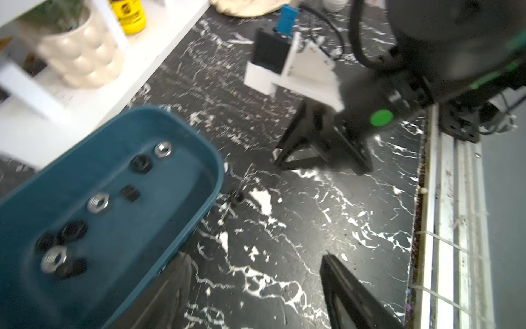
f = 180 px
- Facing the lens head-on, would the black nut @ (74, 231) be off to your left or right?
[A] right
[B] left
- A
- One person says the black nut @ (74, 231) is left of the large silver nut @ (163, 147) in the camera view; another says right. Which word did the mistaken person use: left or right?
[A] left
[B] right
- B
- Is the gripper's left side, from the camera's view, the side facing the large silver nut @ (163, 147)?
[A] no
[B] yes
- B
